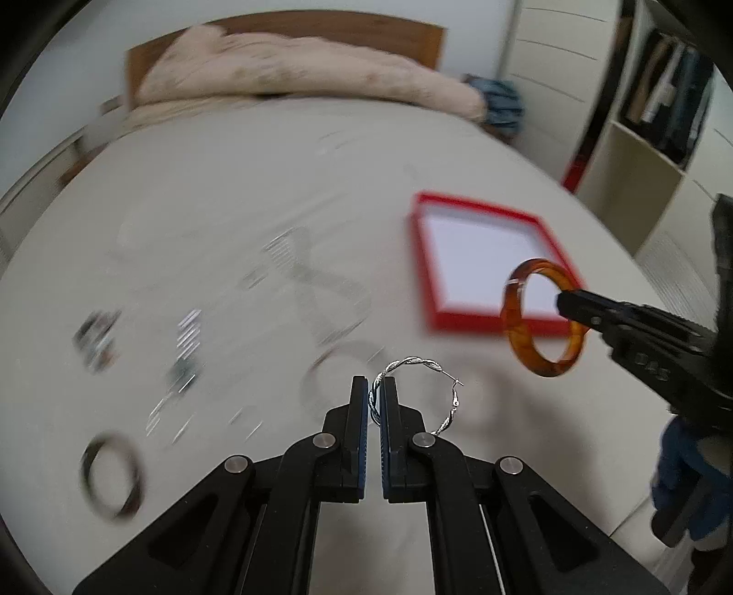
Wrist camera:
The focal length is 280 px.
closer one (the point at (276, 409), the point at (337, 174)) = the point at (276, 409)
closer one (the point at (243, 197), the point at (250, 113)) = the point at (243, 197)
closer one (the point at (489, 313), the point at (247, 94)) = the point at (489, 313)
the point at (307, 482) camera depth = 2.4 inches
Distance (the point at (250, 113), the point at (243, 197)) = 25.9 inches
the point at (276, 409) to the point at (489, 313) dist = 7.6 inches
